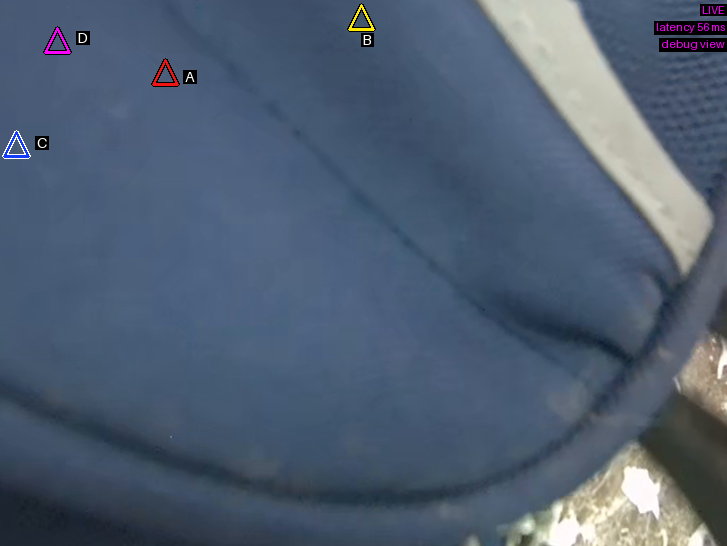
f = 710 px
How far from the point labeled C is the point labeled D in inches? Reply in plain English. Straight line: 0.3 inches.
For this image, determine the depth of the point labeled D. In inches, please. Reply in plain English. That's 2.1 inches.
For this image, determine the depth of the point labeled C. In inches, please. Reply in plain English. That's 2.1 inches.
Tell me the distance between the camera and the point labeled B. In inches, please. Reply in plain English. The depth is 2.3 inches.
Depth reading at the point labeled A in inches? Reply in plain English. Somewhere near 2.2 inches.
